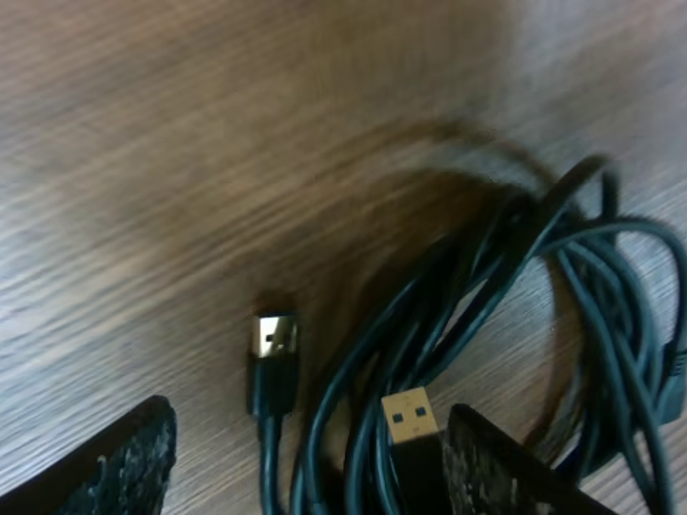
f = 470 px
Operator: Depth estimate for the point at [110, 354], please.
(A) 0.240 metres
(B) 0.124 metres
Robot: B
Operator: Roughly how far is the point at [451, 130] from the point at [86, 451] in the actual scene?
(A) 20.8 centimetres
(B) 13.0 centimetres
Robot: B
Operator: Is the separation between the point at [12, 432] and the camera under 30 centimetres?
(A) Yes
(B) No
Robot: A
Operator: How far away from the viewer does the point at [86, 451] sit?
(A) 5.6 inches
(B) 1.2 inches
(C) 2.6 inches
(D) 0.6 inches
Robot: C
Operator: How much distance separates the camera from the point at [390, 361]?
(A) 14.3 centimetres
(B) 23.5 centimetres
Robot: A
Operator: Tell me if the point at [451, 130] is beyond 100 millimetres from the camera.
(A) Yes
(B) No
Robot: A
